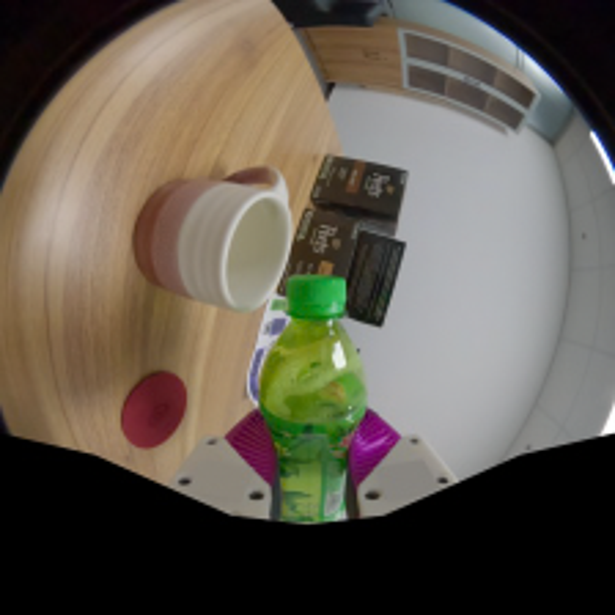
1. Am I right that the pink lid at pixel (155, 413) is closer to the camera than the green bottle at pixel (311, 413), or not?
No.
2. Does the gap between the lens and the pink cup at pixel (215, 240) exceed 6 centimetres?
Yes.
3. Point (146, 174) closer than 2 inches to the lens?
No.
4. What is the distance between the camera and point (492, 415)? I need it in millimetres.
Around 1105 millimetres.
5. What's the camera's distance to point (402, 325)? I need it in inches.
Around 49.3 inches.
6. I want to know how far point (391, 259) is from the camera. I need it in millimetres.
Around 322 millimetres.
